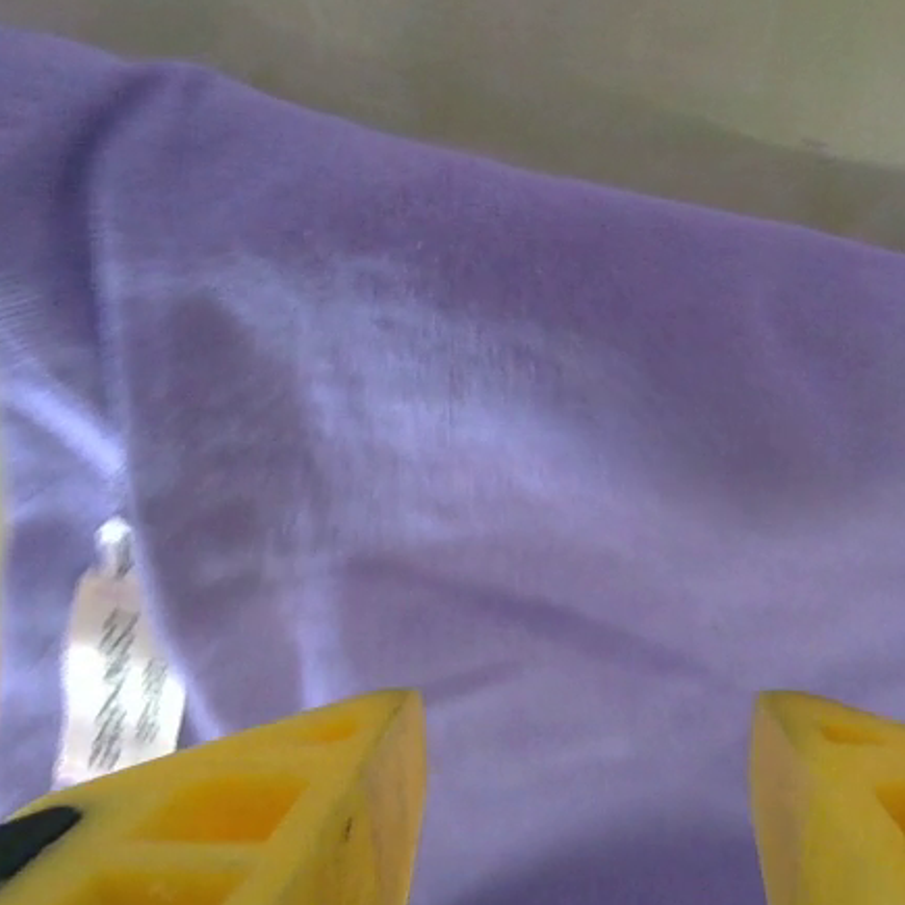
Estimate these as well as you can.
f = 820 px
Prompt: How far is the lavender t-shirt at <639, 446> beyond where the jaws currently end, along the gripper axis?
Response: 3.5 centimeters

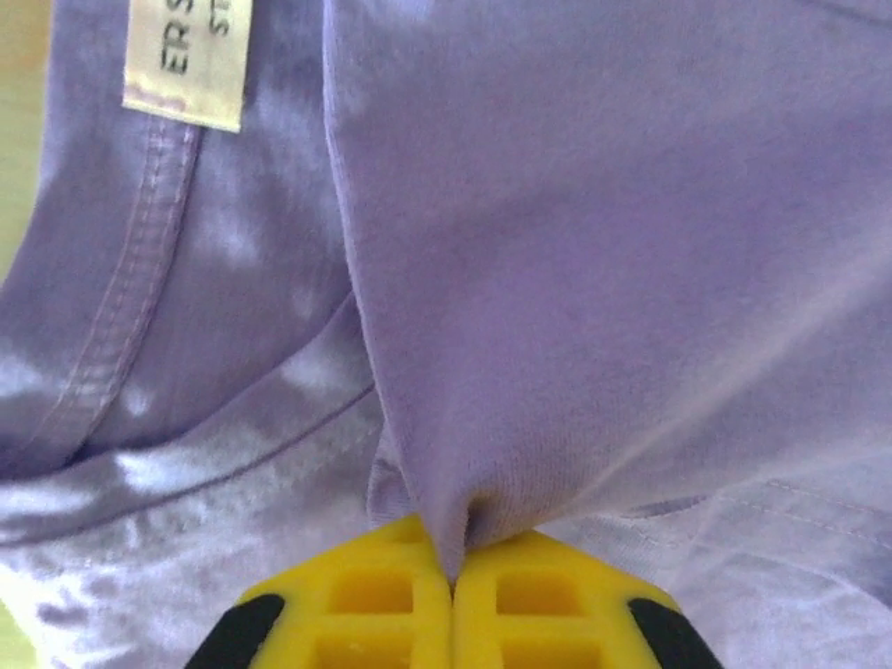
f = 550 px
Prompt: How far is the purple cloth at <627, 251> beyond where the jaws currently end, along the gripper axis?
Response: 2.0 centimeters

